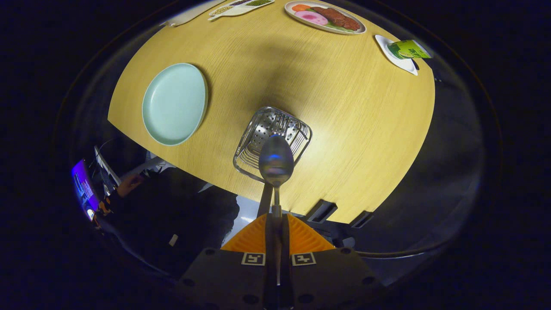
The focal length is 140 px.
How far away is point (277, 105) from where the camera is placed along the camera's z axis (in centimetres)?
24.0

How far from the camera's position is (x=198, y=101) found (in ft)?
0.748

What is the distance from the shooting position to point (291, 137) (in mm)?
256

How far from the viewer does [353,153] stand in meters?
0.274

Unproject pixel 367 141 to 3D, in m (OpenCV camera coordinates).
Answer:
(0.192, -0.047, 0.261)

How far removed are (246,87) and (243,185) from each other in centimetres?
24.4

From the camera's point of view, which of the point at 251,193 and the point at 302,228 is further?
the point at 251,193

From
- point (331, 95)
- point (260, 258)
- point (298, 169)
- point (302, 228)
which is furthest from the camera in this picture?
point (298, 169)

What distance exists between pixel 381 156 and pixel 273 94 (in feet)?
0.949

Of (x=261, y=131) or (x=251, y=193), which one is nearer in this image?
(x=261, y=131)

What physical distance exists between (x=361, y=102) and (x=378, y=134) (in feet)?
0.297

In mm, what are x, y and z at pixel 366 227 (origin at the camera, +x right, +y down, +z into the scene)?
(327, 284, 394)

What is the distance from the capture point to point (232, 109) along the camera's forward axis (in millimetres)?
244

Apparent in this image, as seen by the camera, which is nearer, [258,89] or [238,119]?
[258,89]

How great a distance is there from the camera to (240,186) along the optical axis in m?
0.321

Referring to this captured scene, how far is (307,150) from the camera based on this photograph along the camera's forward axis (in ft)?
0.904

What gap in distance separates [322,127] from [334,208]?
0.236 meters

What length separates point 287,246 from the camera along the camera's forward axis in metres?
0.082

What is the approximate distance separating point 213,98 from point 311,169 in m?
0.265

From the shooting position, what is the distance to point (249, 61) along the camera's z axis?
0.199 m

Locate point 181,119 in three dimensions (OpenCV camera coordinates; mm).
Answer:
(-218, -104, 246)

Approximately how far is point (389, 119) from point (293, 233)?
325mm

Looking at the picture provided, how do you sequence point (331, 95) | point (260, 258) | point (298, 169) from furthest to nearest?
1. point (298, 169)
2. point (331, 95)
3. point (260, 258)
